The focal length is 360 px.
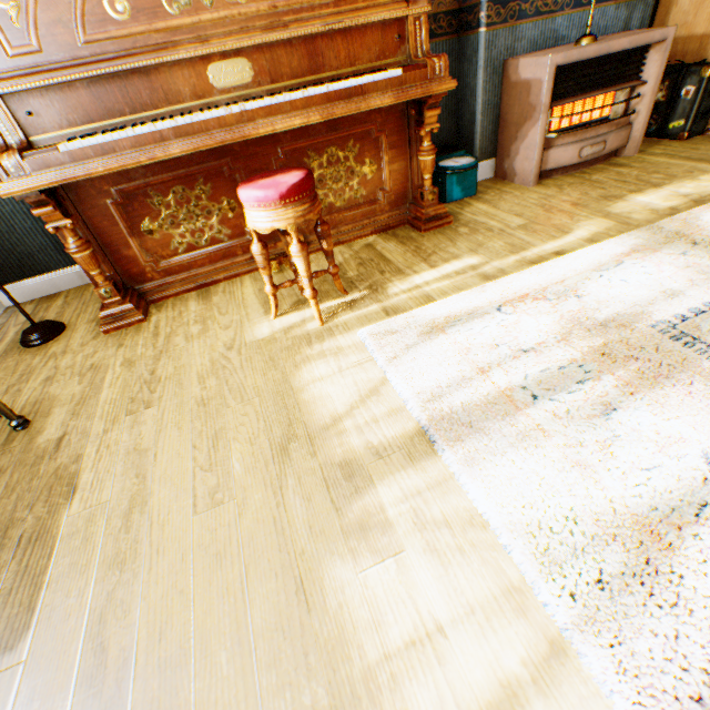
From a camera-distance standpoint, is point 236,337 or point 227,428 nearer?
point 227,428

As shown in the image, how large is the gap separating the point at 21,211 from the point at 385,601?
3.55 metres

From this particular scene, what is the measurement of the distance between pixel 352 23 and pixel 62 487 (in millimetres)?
2730

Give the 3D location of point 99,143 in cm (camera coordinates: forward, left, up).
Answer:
(176, 126, 105)

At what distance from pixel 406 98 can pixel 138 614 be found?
2667mm

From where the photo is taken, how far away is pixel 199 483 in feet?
4.39

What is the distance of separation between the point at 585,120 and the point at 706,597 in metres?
3.70

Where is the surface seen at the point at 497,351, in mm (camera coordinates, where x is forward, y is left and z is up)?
(1562, -627, 17)

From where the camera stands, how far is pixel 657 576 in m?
0.87

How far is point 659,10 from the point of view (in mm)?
3410

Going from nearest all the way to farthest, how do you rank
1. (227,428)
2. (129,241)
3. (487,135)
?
(227,428) → (129,241) → (487,135)

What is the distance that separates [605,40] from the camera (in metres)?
2.78

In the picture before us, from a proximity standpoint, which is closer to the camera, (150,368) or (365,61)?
(150,368)

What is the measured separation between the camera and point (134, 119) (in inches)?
76.1

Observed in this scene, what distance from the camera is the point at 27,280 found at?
2916mm

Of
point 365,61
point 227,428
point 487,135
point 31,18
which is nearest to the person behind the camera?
point 227,428

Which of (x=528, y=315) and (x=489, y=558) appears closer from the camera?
(x=489, y=558)

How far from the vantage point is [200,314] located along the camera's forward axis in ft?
7.65

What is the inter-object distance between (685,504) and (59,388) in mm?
2725

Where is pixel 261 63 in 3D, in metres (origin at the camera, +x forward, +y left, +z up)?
(1.99, 0.53, 1.63)

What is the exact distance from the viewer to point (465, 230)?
2.67 metres

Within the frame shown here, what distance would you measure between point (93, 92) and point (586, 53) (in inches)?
129

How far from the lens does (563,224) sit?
248 centimetres
